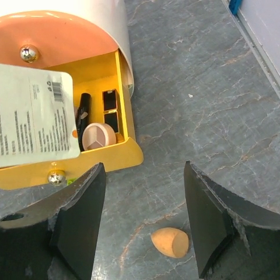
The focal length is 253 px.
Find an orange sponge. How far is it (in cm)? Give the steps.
Position in the image: (170, 242)
Edge pixels: (170, 227), (170, 256)
Size in the image = 256 - 227 = 29 px
Real size ≈ 4.0 cm
Distance from the camera = focal length × real size / size in the image = 253 × 4.0 / 29 = 34.9 cm
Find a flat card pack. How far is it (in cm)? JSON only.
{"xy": [14, 116], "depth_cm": 24.0}
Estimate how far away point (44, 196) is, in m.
0.463
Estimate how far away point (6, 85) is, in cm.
23.8
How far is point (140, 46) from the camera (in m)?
0.576
